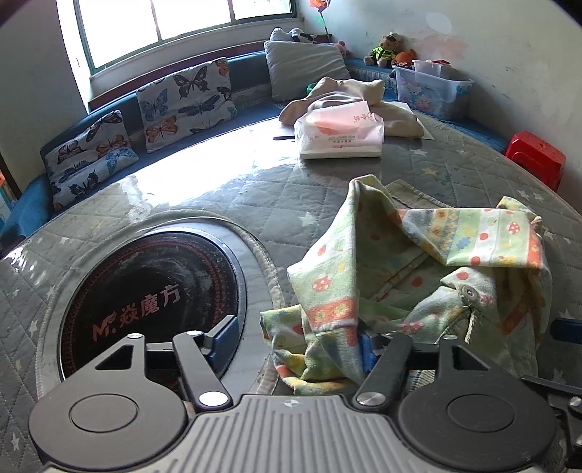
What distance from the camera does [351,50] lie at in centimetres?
191.7

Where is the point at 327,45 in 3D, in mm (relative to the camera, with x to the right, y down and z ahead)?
(273, -1687, 1695)

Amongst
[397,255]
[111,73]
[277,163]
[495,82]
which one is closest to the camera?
[397,255]

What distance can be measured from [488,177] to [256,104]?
1.849 m

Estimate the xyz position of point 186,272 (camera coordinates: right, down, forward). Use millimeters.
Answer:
(-115, 19, 276)

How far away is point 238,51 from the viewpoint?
1906 millimetres

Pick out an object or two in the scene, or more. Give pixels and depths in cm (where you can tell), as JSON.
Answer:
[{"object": "white plastic-wrapped pack", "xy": [340, 135], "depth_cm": 36.5}, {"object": "red stool", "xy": [535, 153]}, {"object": "clear storage box", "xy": [433, 87]}, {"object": "black round hob", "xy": [146, 291], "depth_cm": 26.3}, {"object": "grey quilted table", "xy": [255, 204], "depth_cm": 33.9}]

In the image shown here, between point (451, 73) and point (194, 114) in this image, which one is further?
point (194, 114)

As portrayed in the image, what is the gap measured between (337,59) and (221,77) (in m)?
0.932

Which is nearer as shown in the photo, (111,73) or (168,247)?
(168,247)

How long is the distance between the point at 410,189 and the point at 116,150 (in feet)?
5.897

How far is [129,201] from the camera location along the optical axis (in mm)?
400

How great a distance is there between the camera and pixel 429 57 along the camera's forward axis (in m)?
1.346

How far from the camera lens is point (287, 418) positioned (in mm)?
55

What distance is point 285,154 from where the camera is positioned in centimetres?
42.4

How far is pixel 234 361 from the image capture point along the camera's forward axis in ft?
0.669

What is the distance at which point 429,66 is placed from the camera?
1.182 meters

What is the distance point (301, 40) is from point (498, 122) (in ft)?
5.228
